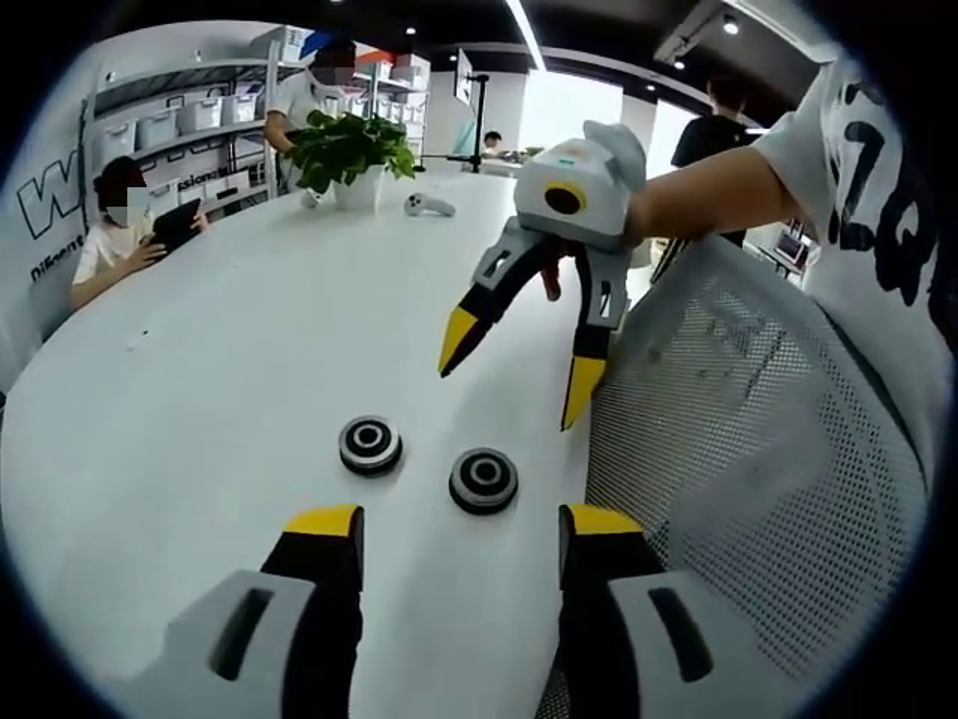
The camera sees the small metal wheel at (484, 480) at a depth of 18.8 centimeters.
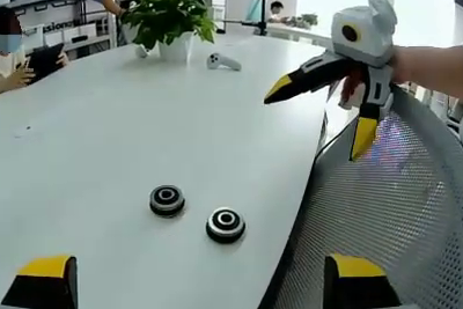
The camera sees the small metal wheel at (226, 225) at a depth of 26.3 centimeters.
